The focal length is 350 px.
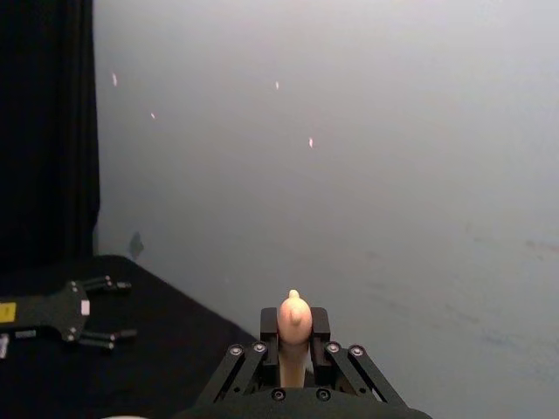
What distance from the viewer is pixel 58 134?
0.910 m

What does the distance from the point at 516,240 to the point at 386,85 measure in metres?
0.241

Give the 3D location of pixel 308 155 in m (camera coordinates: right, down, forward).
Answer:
(0.048, -0.083, 0.528)

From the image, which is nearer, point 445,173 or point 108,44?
point 445,173

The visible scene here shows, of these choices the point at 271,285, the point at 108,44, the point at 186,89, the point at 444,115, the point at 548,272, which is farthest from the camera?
the point at 108,44

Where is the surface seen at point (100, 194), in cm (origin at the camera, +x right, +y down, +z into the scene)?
(-49.9, -4.3, 96.0)

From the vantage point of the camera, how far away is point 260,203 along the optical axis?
596 mm

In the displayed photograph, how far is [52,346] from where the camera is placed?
52.3cm

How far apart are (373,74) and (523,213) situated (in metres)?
0.246

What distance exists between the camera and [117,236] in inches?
36.22

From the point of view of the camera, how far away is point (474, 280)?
40.2 centimetres

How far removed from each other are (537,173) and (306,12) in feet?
1.231

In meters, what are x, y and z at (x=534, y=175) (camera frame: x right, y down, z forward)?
(0.270, -0.036, 0.358)

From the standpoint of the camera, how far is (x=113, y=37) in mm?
844

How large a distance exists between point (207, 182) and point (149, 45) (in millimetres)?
350

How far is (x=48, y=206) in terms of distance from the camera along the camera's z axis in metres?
0.937

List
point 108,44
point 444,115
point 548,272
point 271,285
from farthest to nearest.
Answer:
point 108,44 → point 271,285 → point 444,115 → point 548,272

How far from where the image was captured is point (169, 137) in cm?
74.0

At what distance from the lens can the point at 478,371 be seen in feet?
1.340

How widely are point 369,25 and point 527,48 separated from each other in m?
0.187

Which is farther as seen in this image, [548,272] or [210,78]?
[210,78]

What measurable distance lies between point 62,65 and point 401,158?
900 mm

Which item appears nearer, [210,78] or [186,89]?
[210,78]
